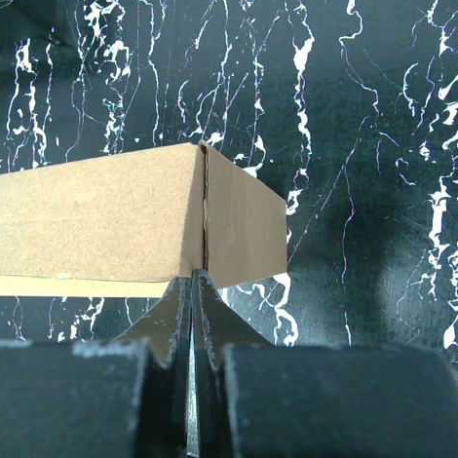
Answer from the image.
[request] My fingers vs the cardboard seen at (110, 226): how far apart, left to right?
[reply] Left 0.032 meters
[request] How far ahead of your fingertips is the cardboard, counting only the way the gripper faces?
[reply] 0.018 meters
